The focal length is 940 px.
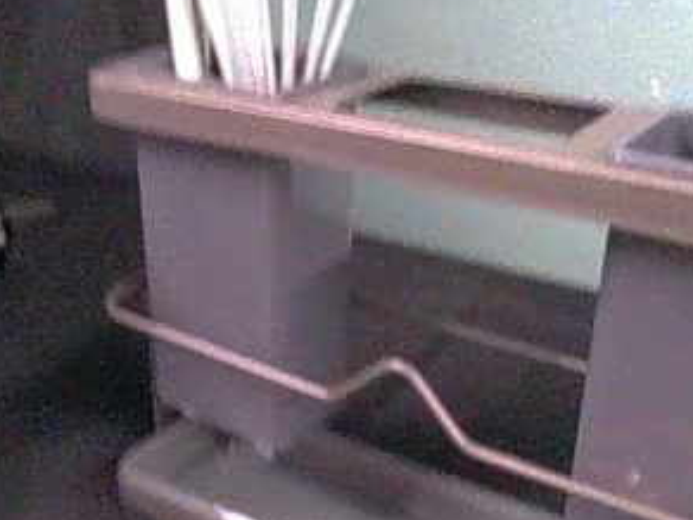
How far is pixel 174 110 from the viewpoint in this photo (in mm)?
269

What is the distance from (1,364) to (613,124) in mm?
311

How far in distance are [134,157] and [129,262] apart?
431 millimetres

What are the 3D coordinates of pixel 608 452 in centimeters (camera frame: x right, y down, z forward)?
(6.5, 4.9, 24.2)

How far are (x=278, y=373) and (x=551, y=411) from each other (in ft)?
0.593

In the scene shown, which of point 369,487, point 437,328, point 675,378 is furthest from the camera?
point 437,328

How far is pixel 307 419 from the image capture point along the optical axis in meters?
0.310

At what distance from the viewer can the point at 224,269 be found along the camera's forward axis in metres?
0.291

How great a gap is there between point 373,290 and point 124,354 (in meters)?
0.148

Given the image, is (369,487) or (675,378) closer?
(675,378)

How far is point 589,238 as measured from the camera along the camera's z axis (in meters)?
0.844

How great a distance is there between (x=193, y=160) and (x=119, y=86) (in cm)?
3.1

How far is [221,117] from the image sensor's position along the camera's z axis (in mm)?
259

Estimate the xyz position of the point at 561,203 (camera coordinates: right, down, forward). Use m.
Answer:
(0.047, -0.013, 0.215)

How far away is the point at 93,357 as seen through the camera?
17.40 inches

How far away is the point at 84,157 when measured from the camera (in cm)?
93.5

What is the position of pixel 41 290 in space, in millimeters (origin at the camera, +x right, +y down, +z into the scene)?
(-169, 17, 505)

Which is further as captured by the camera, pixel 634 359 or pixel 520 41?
pixel 520 41

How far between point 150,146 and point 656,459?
0.169 metres

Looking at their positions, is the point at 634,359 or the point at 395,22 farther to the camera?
the point at 395,22

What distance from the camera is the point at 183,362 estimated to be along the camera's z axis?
0.314m

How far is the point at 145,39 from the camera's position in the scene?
0.907m

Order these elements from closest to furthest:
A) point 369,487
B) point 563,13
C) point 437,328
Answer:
point 369,487, point 437,328, point 563,13
